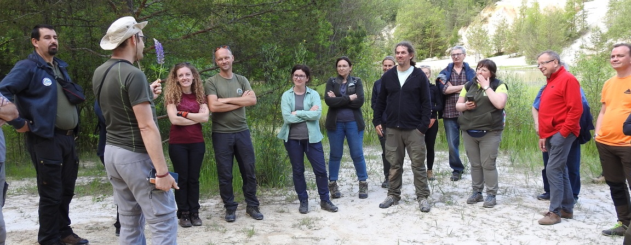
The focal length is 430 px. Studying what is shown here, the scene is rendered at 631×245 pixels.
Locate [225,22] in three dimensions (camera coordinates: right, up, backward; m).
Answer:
(-1.49, 1.66, -7.14)

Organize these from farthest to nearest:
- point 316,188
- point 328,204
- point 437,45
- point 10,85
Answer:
point 437,45 → point 316,188 → point 328,204 → point 10,85

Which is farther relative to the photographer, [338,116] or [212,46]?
[212,46]

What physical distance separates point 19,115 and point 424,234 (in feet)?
12.6

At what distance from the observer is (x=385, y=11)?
1014 inches

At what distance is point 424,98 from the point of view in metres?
4.94

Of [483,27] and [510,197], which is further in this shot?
[483,27]

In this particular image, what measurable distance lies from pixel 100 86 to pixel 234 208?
249 centimetres

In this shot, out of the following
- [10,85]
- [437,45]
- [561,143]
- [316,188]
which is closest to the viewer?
[10,85]

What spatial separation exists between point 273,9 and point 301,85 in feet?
9.39

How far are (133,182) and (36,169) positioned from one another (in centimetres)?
166

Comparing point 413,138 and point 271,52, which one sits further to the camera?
point 271,52

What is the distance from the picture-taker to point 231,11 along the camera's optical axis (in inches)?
283

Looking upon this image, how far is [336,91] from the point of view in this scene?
5.74 meters

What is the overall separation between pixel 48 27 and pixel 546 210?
17.9ft

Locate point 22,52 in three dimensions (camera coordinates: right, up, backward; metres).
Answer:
(-4.18, 1.00, -6.16)

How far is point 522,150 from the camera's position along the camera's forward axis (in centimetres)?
834

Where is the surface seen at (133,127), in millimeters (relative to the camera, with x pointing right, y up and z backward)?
(-1117, -29, -2654)

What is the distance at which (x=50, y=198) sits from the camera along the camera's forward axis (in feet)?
12.3

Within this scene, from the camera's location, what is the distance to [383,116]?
562 centimetres

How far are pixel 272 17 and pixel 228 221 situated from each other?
418cm

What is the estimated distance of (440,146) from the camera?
9180mm

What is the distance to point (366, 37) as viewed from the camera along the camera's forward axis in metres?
10.5
